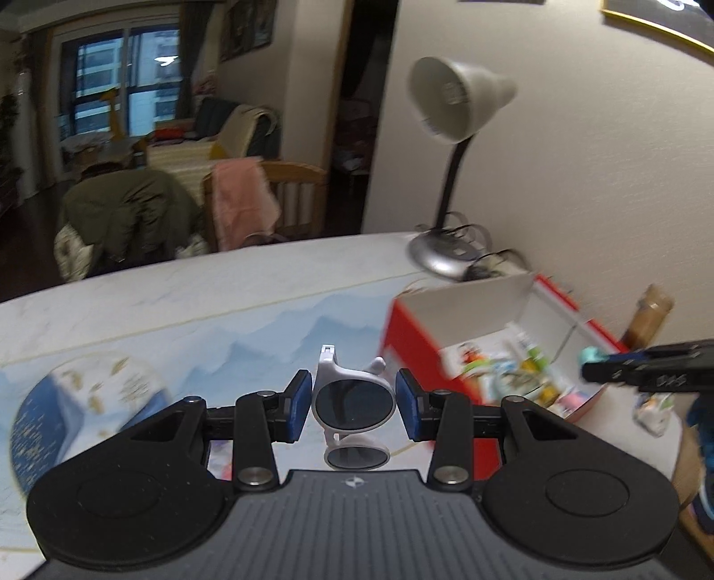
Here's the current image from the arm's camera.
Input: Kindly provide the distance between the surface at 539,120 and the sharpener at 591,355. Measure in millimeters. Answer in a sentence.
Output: Between the surface at 539,120 and the sharpener at 591,355, the distance is 649 mm.
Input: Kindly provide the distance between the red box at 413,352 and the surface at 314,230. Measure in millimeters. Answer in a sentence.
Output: Between the red box at 413,352 and the surface at 314,230, the distance is 1007 mm.
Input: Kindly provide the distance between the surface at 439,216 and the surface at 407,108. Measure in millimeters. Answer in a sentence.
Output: Between the surface at 439,216 and the surface at 407,108, the distance is 529 mm.
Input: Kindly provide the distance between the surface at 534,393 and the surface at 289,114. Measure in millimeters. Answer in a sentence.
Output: Between the surface at 534,393 and the surface at 289,114, the distance is 2024 mm.
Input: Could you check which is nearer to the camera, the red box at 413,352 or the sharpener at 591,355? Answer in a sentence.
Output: Between the red box at 413,352 and the sharpener at 591,355, the one more in the foreground is the sharpener.
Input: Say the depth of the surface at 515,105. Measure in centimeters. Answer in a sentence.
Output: The surface at 515,105 sits 65.6 cm from the camera.
